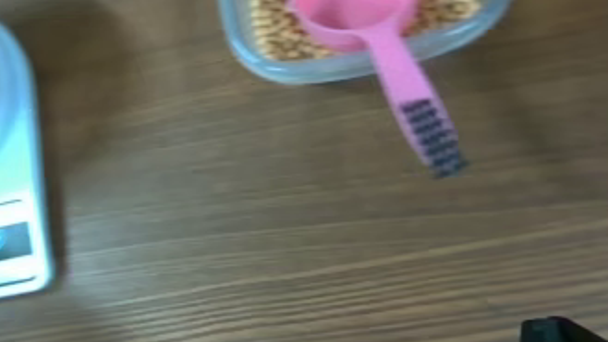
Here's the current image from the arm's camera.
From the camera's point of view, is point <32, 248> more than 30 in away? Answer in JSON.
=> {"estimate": false}
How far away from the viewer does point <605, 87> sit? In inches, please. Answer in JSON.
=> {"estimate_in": 14.9}
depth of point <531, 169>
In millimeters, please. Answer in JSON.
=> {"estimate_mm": 376}
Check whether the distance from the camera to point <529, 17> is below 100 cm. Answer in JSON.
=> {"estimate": true}
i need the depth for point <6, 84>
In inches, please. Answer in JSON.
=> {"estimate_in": 15.5}
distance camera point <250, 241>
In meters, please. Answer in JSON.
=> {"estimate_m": 0.391}
